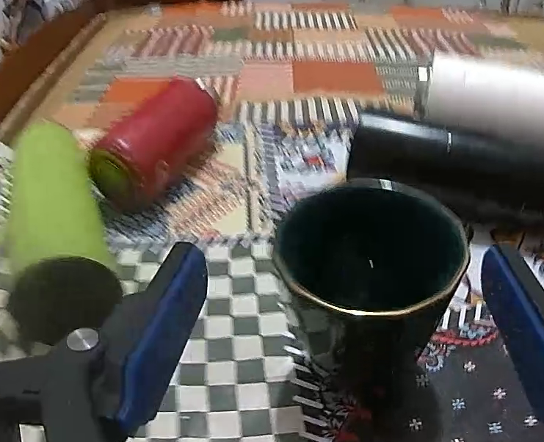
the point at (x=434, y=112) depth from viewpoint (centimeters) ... 31.0
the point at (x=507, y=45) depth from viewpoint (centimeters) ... 106.9
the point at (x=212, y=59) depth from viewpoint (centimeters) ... 98.5
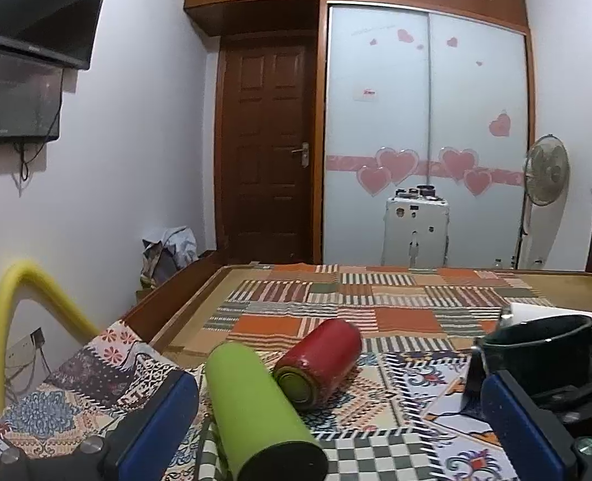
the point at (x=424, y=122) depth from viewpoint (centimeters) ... 207.8
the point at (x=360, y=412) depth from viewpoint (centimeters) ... 29.5
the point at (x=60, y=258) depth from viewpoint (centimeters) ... 116.6
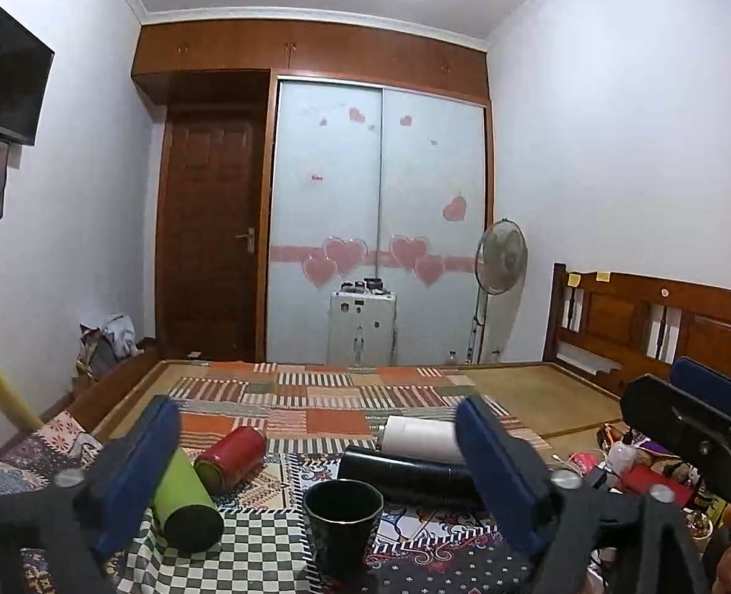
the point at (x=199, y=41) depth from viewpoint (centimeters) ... 199.8
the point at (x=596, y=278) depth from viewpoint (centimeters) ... 155.1
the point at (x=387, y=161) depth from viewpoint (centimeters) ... 241.0
